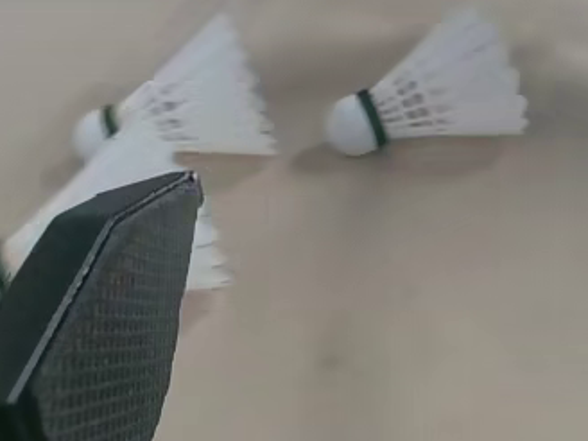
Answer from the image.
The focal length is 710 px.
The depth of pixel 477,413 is 19.0cm.
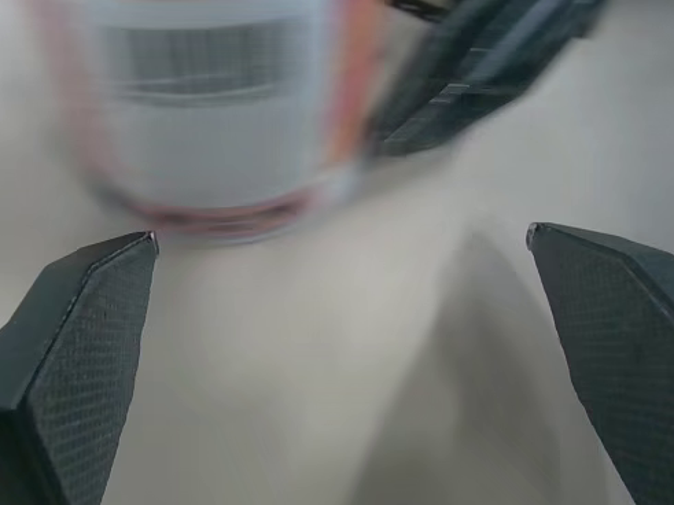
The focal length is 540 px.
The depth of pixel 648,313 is 7.0cm.
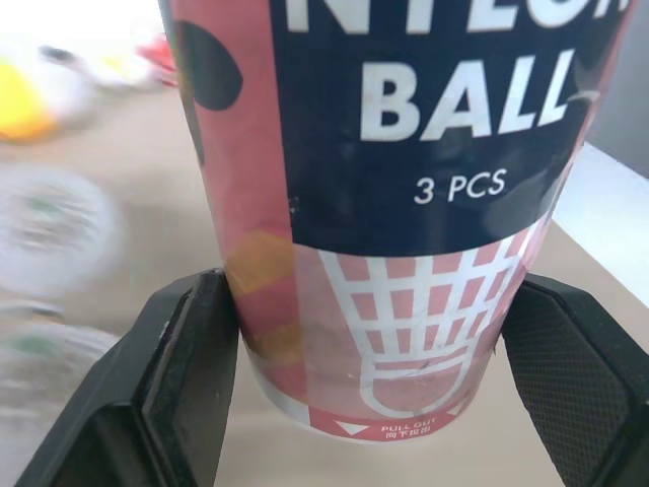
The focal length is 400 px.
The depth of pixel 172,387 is 5.8cm.
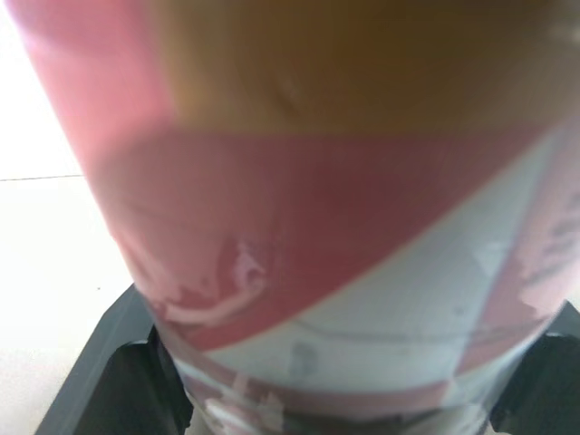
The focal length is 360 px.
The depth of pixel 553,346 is 6.0cm.
